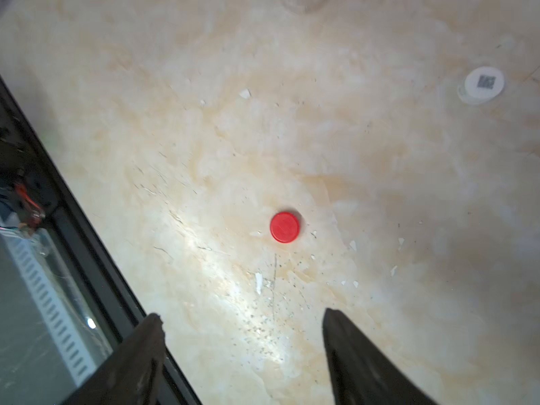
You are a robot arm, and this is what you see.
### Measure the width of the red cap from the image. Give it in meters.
Roughly 0.030 metres

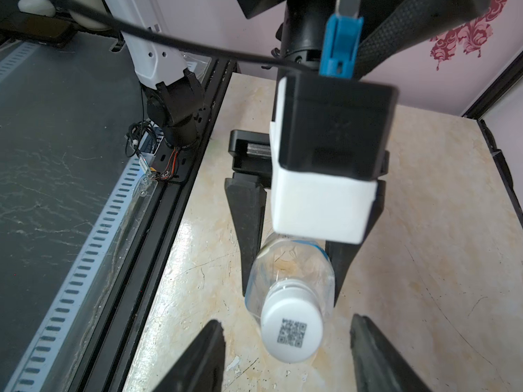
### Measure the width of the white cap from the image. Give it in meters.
Roughly 0.028 metres

